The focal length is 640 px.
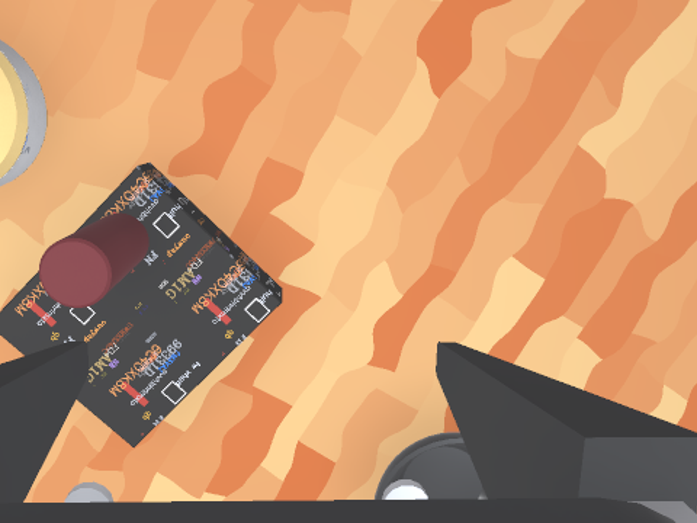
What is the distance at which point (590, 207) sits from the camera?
1.255 feet

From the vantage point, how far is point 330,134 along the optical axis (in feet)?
1.177

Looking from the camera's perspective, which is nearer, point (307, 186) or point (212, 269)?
point (212, 269)

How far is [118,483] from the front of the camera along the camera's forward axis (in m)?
0.389

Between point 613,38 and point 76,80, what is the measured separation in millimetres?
295

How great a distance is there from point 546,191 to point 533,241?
0.099ft

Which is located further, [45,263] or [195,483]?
[195,483]

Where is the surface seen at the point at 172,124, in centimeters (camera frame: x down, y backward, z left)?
(-7.6, -34.9, 9.7)

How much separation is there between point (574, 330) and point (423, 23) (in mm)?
201

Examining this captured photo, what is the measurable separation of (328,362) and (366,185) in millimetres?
108

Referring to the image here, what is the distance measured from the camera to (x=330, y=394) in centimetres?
39.1

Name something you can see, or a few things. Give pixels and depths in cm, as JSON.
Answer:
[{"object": "cylinder", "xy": [93, 260], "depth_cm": 25.1}, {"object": "box", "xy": [151, 310], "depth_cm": 33.6}]

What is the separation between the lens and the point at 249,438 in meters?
0.392

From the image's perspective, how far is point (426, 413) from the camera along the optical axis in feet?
1.311

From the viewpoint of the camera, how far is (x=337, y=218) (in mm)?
369

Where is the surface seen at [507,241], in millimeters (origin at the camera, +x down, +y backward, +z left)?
(-11, -382, -92)

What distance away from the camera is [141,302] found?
13.16 inches
